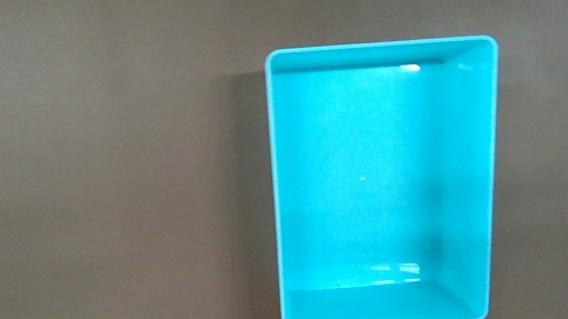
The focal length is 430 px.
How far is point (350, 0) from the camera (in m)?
0.526
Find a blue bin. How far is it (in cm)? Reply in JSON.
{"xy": [381, 128], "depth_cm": 55.4}
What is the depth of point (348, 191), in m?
0.568
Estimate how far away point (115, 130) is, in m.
0.551
